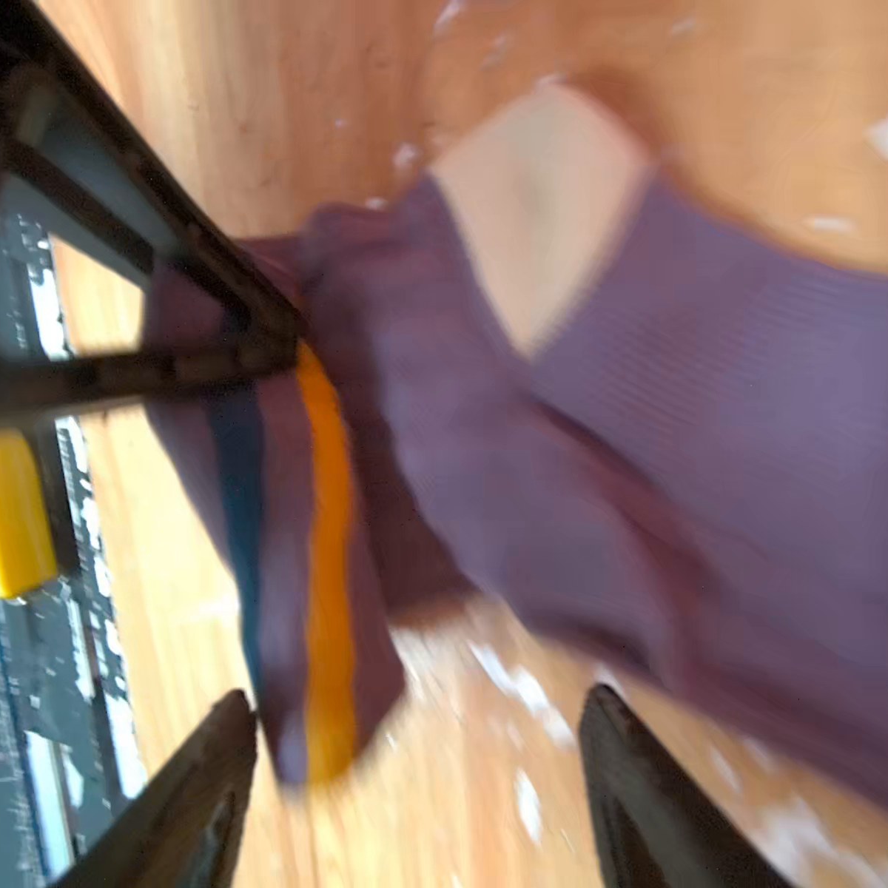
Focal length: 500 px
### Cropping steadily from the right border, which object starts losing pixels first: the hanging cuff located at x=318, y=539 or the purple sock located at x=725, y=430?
the purple sock

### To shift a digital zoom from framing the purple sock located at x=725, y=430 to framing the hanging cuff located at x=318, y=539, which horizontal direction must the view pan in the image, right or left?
left

